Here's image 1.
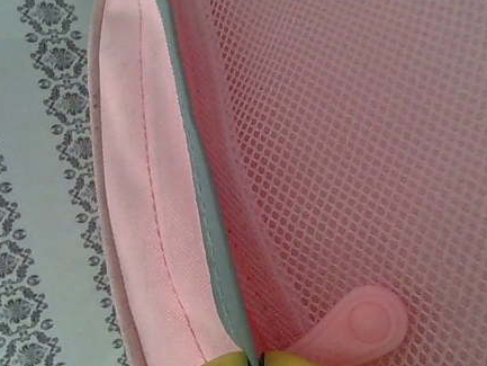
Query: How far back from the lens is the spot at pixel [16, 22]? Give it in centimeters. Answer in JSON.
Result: {"answer_cm": 57.5}
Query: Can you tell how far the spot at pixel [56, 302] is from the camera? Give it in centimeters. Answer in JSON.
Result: {"answer_cm": 57.0}
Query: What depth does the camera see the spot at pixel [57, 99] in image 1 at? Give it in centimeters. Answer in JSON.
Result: {"answer_cm": 59.4}
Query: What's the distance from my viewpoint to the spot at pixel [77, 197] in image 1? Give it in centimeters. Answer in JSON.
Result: {"answer_cm": 59.5}
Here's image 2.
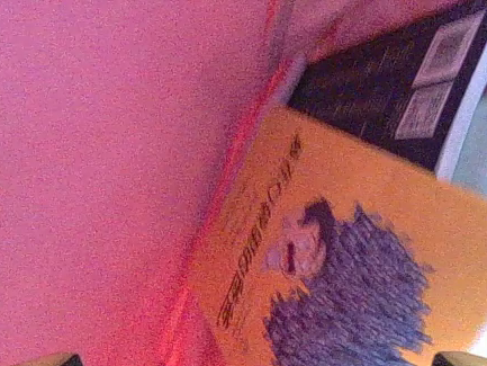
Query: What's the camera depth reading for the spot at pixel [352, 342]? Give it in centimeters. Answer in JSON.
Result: {"answer_cm": 17.3}
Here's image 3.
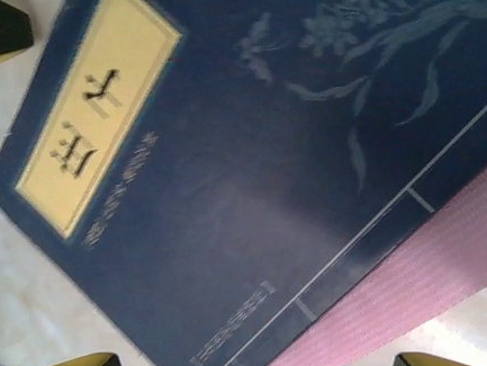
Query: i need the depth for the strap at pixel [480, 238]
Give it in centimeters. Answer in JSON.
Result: {"answer_cm": 11.7}
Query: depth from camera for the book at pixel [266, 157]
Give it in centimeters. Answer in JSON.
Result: {"answer_cm": 13.3}
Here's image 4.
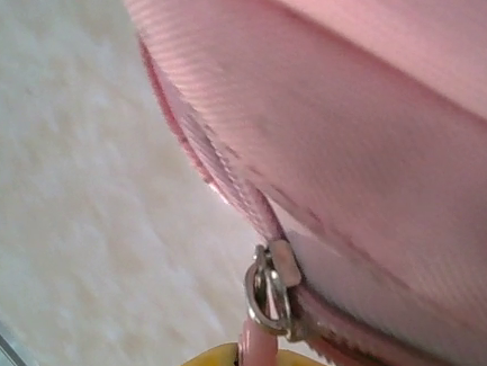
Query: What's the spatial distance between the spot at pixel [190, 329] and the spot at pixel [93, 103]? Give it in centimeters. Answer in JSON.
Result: {"answer_cm": 11.1}
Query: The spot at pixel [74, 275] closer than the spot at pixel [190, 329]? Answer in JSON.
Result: {"answer": false}
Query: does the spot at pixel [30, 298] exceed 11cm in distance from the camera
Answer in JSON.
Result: {"answer": true}
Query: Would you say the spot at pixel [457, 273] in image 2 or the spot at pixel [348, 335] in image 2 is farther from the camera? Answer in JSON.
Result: {"answer": "spot at pixel [348, 335] in image 2"}
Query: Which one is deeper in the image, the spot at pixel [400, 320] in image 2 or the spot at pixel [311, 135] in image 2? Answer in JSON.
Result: {"answer": "spot at pixel [311, 135] in image 2"}
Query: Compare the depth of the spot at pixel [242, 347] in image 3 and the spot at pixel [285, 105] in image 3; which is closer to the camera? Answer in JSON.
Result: {"answer": "spot at pixel [285, 105] in image 3"}
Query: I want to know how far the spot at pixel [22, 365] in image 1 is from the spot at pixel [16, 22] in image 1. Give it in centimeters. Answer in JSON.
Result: {"answer_cm": 43.0}
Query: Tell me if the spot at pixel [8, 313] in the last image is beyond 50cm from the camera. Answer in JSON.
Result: {"answer": false}
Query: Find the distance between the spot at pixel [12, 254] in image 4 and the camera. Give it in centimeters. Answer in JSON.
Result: {"answer_cm": 24.9}
